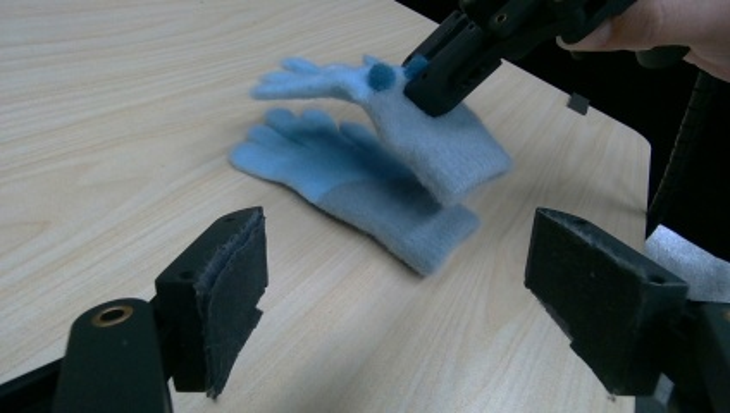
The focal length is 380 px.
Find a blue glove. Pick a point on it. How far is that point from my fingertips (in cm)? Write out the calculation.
Where the fingertips would meet: at (397, 231), depth ≈ 11.4 cm
Blue glove: at (327, 159), depth ≈ 20.7 cm
Forward = object depth - fingertip depth = 20.7 - 11.4 = 9.3 cm
Right of the fingertips ≈ -3.0 cm
Down from the fingertips ≈ -3.4 cm
Distance = sqrt(forward^2 + right^2 + down^2) = sqrt(9.3^2 + (-3.0)^2 + (-3.4)^2) = 10.3 cm
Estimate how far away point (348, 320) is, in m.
0.155
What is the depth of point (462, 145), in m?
0.169
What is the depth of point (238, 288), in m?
0.077
